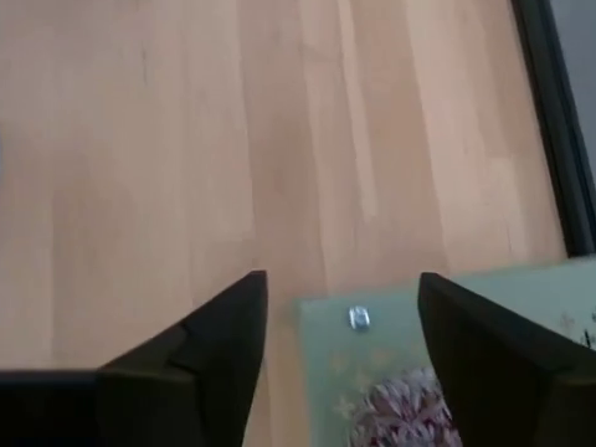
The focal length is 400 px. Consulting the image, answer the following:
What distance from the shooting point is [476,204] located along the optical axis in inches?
12.29

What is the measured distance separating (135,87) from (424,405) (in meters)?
0.289

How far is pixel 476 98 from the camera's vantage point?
328 millimetres

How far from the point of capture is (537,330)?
71mm

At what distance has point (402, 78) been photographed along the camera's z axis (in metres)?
0.327

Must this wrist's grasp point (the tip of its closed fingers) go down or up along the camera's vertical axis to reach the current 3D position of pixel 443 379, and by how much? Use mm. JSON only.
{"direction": "down", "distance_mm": 18}

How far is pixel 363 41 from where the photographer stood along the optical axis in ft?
1.082

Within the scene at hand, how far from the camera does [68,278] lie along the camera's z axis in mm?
281

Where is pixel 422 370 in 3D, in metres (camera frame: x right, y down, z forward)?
(0.048, 0.057, 0.154)

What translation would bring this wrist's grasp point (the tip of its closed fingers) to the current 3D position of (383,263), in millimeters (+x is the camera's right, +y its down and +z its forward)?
(49, 12, 189)

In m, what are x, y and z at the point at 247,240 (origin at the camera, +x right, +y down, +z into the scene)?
(-0.036, 0.012, 0.294)

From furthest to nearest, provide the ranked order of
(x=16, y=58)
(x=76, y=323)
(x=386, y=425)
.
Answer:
(x=16, y=58), (x=76, y=323), (x=386, y=425)

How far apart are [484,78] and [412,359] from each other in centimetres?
27.3

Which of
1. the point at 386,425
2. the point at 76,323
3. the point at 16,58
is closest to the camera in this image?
the point at 386,425

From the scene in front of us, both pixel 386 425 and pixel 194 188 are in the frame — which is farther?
pixel 194 188

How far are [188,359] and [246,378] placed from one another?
2.6cm

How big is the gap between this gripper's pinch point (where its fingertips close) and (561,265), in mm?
115

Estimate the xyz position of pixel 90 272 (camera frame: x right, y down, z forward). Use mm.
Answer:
(-143, 34, 282)

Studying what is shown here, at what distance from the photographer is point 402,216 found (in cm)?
30.6

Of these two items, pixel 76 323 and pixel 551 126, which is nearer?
pixel 76 323

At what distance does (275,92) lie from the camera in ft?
1.037

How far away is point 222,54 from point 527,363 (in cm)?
31.5

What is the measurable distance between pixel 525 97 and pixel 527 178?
0.071 meters

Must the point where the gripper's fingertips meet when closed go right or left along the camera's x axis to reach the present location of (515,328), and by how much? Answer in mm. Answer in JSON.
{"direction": "right", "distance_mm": 26}

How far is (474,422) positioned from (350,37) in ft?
1.039

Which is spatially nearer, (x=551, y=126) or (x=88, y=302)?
(x=88, y=302)

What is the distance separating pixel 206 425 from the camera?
63 mm
